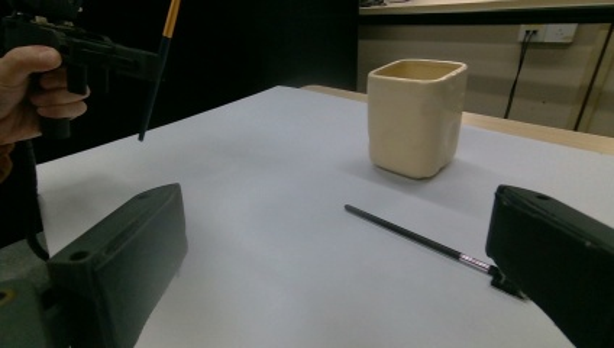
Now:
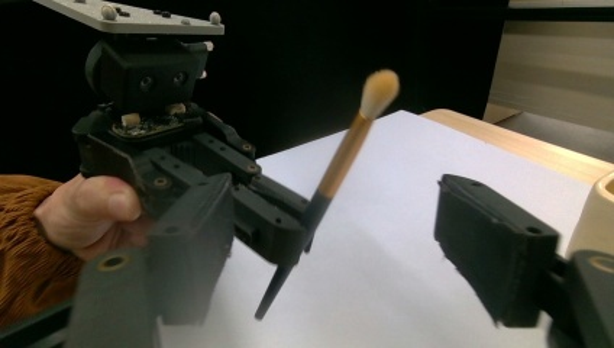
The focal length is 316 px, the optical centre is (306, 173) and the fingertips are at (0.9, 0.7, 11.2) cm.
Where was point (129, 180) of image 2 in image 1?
[51, 44]
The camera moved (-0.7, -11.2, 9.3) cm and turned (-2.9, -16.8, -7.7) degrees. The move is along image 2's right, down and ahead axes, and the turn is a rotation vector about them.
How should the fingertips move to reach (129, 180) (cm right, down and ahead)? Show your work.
Same point in image 1: (51, 44)
Lens distortion: small
Without the rotation = (51, 44) rotated by (2.9, 16.8, 7.7) degrees = (191, 24)
Shift in y = 24 - 180 = -156 px
Pixels from centre = 24 - 173 = -149 px
Depth = (focal length · move down - pixels from centre · move ahead) / shift = (316 · (-11.2) - (-149) · 9.3) / (-156) = (-3539.2 - (-1385.7)) / (-156) = -2153.5 / (-156) = 13.8 cm
Right of the camera = (x - centre x) · depth / focal length = (129 - 306) · 13.8 / 316 = -7.7 cm
Down from the camera = (y - centre y) · depth / focal length = (180 - 173) · 13.8 / 316 = 0.3 cm
From the fingertips = (right, down, depth) - fingertips = (-7.7, 0.3, 13.8) - (0.9, 0.7, 11.2) = (-8.6, -0.4, 2.6) cm
Between the fingers? no
